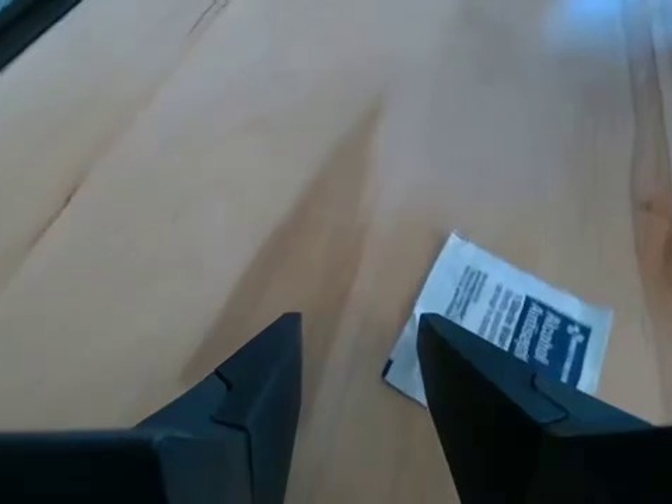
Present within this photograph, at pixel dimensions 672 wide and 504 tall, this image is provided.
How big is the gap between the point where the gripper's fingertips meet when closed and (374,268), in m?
0.015

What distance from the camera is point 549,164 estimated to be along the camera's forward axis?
13.8 cm

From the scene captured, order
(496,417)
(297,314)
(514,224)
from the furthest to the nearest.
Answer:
(514,224) → (297,314) → (496,417)

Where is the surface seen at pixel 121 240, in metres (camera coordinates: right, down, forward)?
(-0.050, -0.003, 0.104)

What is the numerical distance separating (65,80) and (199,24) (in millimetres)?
45

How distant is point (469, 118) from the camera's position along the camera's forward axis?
14.2cm

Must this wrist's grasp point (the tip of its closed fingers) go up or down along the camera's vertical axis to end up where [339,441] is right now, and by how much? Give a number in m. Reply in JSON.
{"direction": "down", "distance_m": 0.019}

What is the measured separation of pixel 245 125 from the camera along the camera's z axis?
0.127m

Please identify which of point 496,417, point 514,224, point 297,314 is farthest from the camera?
point 514,224

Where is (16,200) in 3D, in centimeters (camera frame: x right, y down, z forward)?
(-7.6, -1.2, 10.5)

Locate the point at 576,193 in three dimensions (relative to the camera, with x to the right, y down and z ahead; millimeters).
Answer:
(70, -17, 134)

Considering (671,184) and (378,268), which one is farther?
(671,184)

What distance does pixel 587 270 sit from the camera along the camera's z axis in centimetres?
12.1

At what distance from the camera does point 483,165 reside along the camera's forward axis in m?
0.133

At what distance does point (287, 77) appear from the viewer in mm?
139

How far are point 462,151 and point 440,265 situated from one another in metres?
0.040

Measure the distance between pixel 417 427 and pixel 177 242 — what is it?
0.068 m

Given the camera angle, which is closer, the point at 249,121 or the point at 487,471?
the point at 487,471

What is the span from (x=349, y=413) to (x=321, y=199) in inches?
2.11

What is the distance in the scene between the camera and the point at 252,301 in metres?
0.102

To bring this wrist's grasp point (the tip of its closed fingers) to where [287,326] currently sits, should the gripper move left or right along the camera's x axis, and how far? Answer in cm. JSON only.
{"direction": "left", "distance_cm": 1.8}

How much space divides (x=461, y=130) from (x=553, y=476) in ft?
0.348

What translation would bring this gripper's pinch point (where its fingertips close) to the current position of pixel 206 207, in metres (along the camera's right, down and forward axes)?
(-0.040, -0.030, 0.003)

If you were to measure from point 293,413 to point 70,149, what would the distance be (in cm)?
8.7

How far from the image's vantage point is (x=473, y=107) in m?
0.145

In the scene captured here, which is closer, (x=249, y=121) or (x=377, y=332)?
(x=377, y=332)

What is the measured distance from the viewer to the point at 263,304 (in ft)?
0.336
